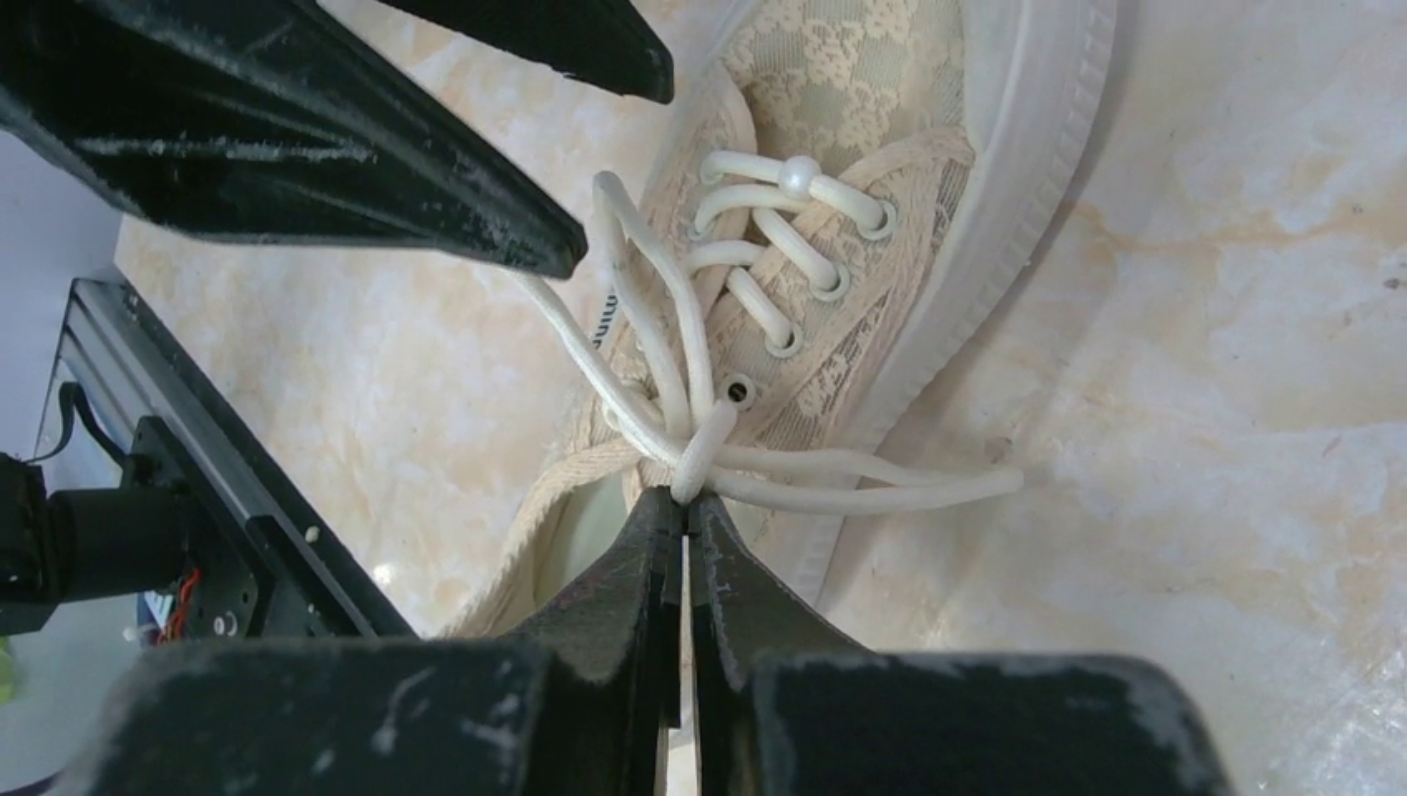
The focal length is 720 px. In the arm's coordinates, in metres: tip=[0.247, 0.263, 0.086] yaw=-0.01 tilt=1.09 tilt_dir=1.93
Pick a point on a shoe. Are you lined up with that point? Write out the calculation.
Shoe: pixel (823, 244)
Spot straight below the gripper: (778, 498)
Offset right in the image ≈ 0.023 m
Offset up in the image ≈ 0.055 m
Image right, in the arm's axes = (cos(yaw), sin(yaw)) = (cos(-0.01), sin(-0.01)) = (1.000, -0.010)
Image up, in the arm's axes = (-sin(yaw), cos(yaw)) = (0.010, 1.000)
Move = offset right · image right + offset up · image up = 0.023 · (1.000, -0.010) + 0.055 · (0.010, 1.000) = (0.024, 0.055) m
Goal = tip + move = (0.247, 0.263) + (0.024, 0.055) = (0.271, 0.318) m
Length of the move = √(0.024² + 0.055²) = 0.060 m
Lined up (within 0.02 m)? 0.060 ≥ 0.02, so no
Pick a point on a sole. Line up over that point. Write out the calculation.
Sole: pixel (1022, 173)
Spot straight below the gripper: (778, 498)
Offset right in the image ≈ 0.061 m
Offset up in the image ≈ 0.070 m
Image right, in the arm's axes = (cos(yaw), sin(yaw)) = (cos(-0.01), sin(-0.01)) = (1.000, -0.010)
Image up, in the arm's axes = (-sin(yaw), cos(yaw)) = (0.010, 1.000)
Move = offset right · image right + offset up · image up = 0.061 · (1.000, -0.010) + 0.070 · (0.010, 1.000) = (0.062, 0.069) m
Goal = tip + move = (0.247, 0.263) + (0.062, 0.069) = (0.309, 0.332) m
Length of the move = √(0.062² + 0.069²) = 0.093 m
Lined up already (within 0.02 m)? 0.093 ≥ 0.02, so no
